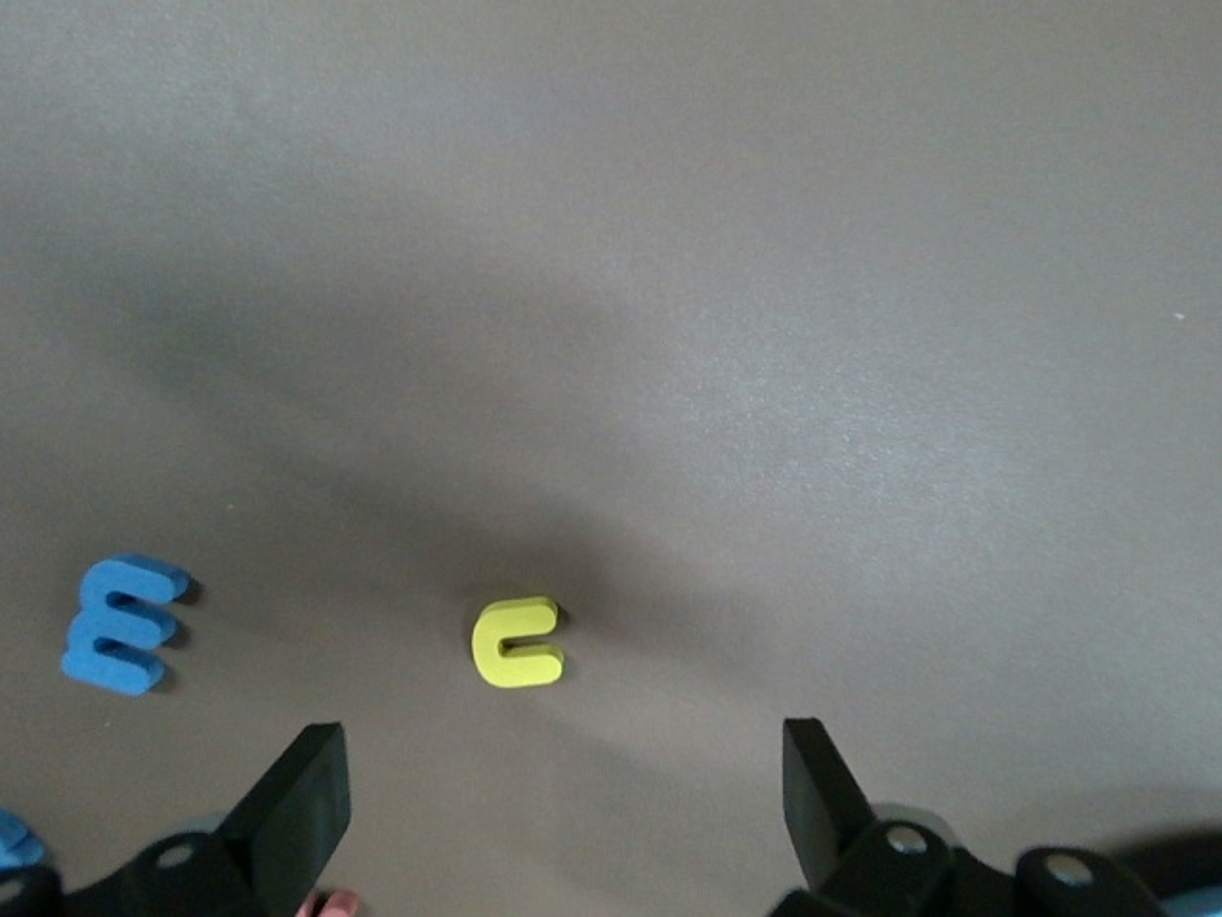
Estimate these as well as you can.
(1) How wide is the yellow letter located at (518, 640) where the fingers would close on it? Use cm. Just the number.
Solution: 2
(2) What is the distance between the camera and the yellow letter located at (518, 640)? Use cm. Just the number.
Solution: 21
